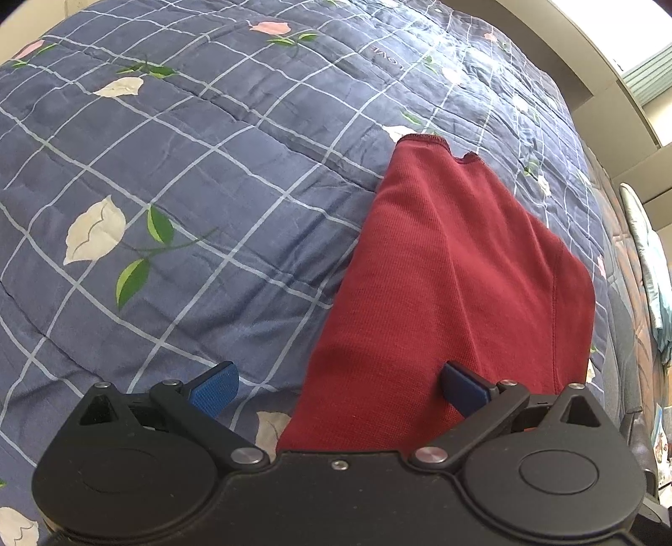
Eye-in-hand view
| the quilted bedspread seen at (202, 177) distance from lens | 197 mm. |
